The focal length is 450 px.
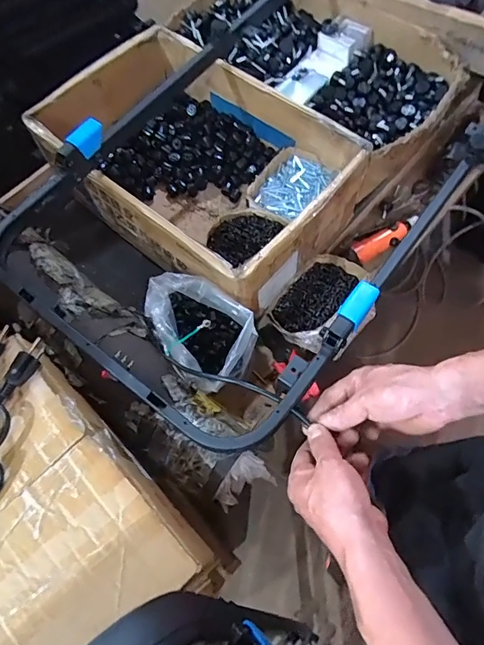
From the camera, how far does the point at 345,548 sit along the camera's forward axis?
0.395 meters

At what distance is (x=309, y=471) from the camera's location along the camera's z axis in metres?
0.469

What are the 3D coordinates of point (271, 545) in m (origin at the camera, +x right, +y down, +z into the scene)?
(0.084, 0.631, 1.279)

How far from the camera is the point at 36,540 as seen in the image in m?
0.432

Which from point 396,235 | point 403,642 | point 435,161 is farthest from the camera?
point 435,161

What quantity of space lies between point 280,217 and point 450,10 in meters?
0.563

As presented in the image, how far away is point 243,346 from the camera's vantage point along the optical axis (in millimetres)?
654

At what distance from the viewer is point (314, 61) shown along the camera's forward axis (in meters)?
1.021

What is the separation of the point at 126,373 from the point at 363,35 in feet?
2.978

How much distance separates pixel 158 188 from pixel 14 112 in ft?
3.140

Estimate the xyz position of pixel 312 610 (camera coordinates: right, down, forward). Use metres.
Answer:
(0.188, 0.769, 1.208)

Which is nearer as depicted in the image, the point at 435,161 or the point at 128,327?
the point at 128,327

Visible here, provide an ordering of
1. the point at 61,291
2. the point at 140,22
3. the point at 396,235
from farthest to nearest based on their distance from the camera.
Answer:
the point at 140,22, the point at 396,235, the point at 61,291

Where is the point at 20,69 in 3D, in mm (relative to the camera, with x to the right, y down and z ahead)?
(-719, -823, 1465)

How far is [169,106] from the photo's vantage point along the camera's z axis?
3.204 feet

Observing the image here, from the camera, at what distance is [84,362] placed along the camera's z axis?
0.589 m

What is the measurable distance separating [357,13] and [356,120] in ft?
0.989

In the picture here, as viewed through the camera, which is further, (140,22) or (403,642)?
(140,22)

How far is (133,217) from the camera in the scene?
0.749 metres

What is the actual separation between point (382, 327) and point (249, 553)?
0.912 m

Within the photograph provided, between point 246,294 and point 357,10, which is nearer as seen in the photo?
point 246,294

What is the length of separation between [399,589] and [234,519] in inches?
38.39

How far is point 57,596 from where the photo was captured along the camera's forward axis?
415mm
